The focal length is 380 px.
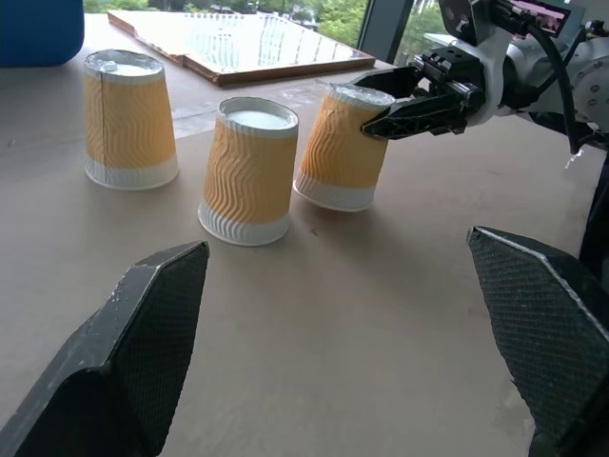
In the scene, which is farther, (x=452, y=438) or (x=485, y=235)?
(x=452, y=438)

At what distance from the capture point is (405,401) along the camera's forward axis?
7.71 inches

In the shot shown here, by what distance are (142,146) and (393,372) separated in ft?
0.758

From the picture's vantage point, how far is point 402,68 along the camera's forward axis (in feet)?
1.064

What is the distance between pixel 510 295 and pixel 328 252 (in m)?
0.201

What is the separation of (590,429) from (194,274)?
0.084m

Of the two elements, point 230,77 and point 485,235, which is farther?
point 230,77

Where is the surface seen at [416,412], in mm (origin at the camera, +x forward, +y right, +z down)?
(191, 57, 94)

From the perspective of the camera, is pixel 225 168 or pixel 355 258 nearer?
pixel 225 168

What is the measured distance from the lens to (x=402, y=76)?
328 mm

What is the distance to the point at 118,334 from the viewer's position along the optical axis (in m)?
0.061

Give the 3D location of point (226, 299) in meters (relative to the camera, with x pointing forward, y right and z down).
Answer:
(0.227, -0.047, 0.042)

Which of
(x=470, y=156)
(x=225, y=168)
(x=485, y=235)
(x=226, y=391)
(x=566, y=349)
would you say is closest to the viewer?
(x=566, y=349)

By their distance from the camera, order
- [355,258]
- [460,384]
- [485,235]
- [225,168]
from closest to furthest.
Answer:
[485,235]
[460,384]
[225,168]
[355,258]

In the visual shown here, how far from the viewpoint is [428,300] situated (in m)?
0.260

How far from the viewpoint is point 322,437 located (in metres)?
0.173

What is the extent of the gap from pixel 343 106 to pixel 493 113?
0.125 meters

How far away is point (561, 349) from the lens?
0.066m

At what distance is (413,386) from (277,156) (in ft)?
0.519

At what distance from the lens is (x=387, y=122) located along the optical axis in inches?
10.75

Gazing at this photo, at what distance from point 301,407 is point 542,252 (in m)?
0.144

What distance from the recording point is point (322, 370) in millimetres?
201

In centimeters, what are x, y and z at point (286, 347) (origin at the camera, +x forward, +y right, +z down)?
(20.9, -1.0, 6.5)
